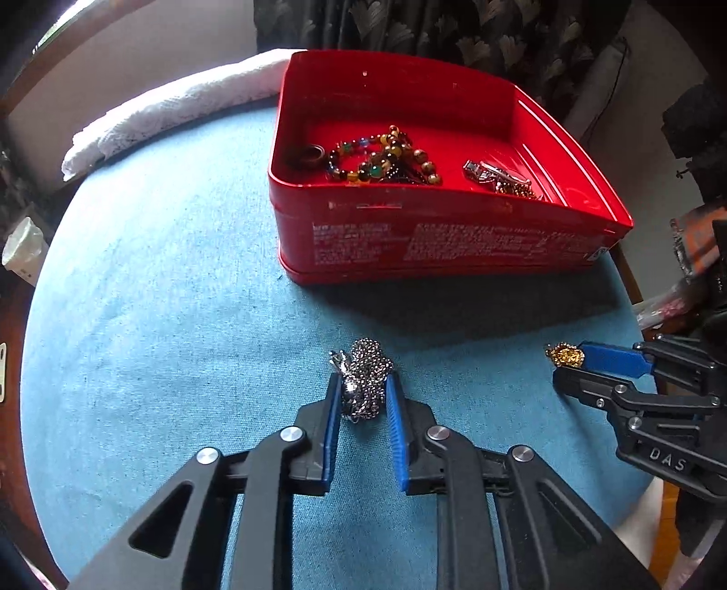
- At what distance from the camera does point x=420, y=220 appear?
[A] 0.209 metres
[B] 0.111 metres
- [B] 0.111 metres
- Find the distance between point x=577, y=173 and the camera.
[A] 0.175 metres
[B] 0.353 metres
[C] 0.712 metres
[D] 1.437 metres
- [A] 0.175 metres
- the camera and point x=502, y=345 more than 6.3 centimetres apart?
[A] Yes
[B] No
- [A] Yes
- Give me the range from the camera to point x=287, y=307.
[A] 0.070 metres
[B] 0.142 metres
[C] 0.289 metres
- [B] 0.142 metres
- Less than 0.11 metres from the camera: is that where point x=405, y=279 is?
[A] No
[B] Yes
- [A] No
